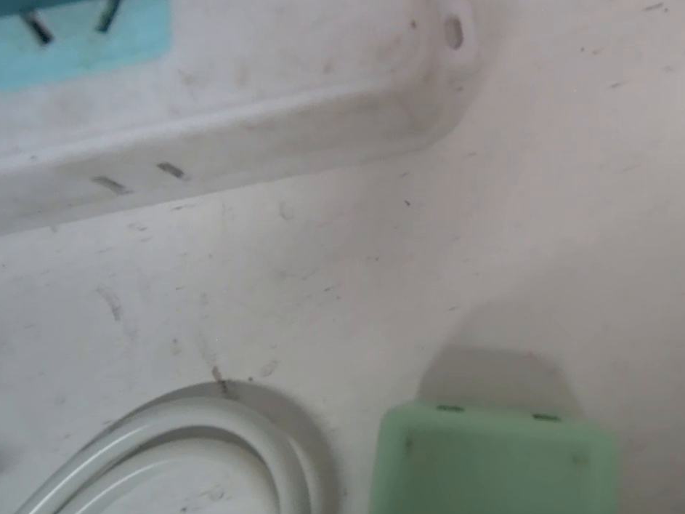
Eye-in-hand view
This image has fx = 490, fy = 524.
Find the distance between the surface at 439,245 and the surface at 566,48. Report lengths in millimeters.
That's roughly 51 mm.
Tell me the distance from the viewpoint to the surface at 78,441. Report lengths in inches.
5.0 in or so.
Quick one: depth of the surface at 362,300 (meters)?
The surface at 362,300 sits about 0.111 m away.
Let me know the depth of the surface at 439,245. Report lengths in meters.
Estimated at 0.107 m.
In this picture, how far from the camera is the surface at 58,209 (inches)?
Maybe 4.9 in.
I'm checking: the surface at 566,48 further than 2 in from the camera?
Yes.
